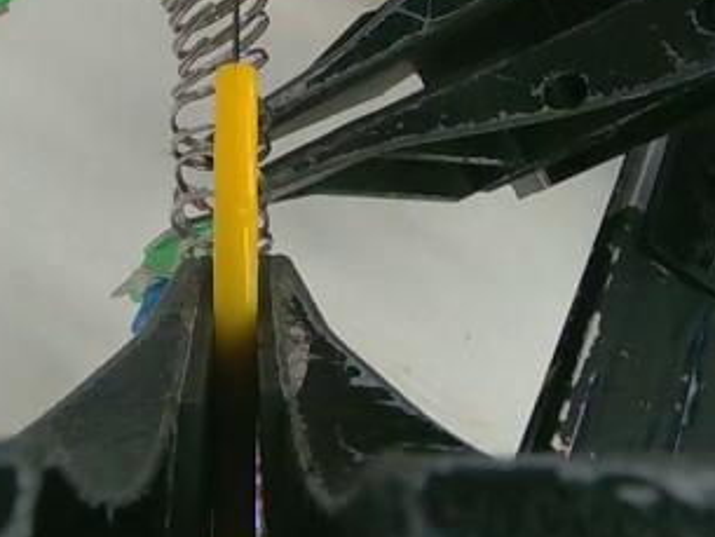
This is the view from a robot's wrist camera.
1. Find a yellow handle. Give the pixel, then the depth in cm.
(235, 153), 11.5 centimeters
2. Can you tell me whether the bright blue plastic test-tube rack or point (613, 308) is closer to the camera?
No bright blue plastic test-tube rack in view
